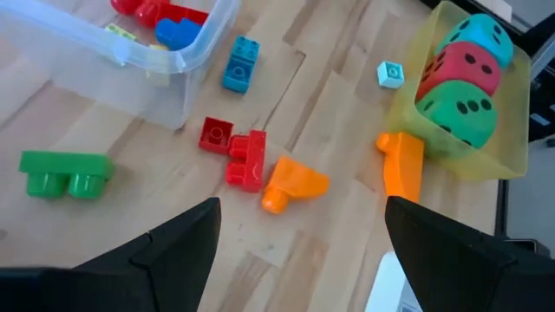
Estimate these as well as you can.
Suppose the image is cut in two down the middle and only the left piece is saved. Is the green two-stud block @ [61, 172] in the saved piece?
yes
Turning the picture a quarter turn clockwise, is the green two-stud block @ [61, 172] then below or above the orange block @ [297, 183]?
above
